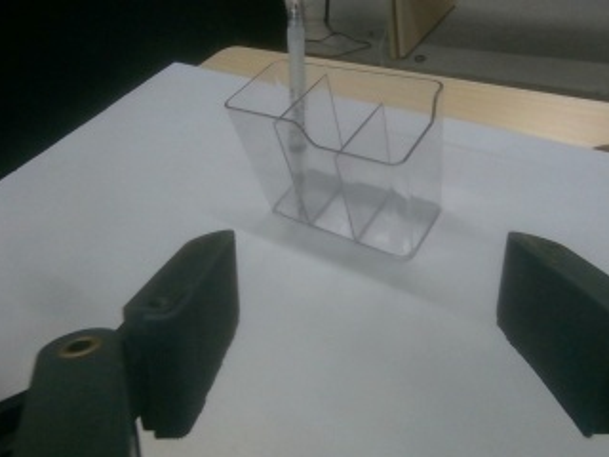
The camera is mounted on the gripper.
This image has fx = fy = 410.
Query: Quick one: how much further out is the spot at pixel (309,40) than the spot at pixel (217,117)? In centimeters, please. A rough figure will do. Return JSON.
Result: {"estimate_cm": 158}
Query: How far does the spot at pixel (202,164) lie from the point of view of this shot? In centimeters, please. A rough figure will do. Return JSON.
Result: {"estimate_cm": 41}
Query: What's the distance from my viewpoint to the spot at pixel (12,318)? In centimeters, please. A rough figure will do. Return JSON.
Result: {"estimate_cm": 33}
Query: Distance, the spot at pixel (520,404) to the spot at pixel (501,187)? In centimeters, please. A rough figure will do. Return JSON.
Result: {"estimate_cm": 16}
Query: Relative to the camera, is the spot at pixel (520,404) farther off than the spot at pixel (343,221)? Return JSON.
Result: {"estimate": false}
